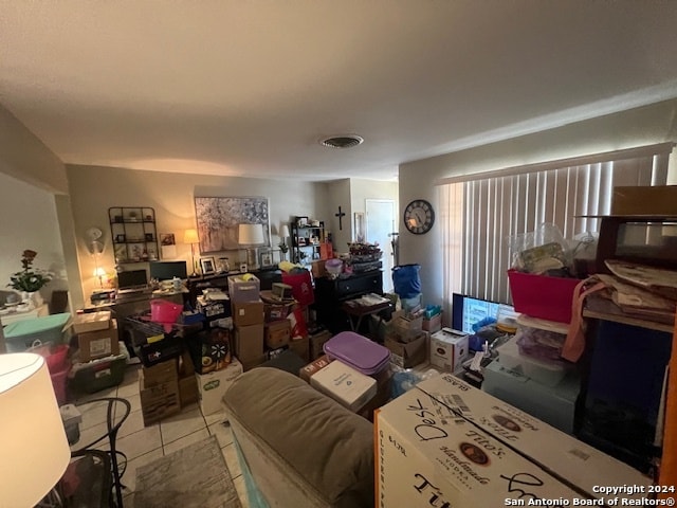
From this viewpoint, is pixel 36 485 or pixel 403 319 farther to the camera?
pixel 403 319

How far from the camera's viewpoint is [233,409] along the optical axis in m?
0.97

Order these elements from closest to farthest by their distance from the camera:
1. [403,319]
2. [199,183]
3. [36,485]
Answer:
1. [36,485]
2. [403,319]
3. [199,183]

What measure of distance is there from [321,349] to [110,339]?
2140 millimetres

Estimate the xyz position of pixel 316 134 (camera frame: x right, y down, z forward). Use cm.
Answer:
(-19, -104, 239)

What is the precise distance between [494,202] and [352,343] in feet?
7.84

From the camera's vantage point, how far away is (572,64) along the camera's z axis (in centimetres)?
139

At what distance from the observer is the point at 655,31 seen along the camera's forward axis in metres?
1.15

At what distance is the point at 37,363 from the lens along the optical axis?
82 centimetres

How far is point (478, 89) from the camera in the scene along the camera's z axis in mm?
1639

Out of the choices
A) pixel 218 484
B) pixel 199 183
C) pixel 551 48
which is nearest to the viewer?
pixel 551 48

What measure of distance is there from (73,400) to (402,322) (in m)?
3.19

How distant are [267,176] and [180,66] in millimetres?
3236

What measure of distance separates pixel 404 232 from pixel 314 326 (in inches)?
72.1

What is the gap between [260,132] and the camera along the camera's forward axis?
2.29 m

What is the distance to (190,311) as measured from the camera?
94.8 inches

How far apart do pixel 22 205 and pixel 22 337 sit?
1.81 m

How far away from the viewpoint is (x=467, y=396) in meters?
0.77

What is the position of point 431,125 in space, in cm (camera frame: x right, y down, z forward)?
(76, -105, 223)

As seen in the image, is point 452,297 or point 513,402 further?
point 452,297

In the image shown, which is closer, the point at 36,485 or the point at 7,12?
the point at 36,485

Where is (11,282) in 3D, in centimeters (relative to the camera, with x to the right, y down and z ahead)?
(-374, 32, 312)

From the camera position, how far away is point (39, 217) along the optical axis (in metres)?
3.28
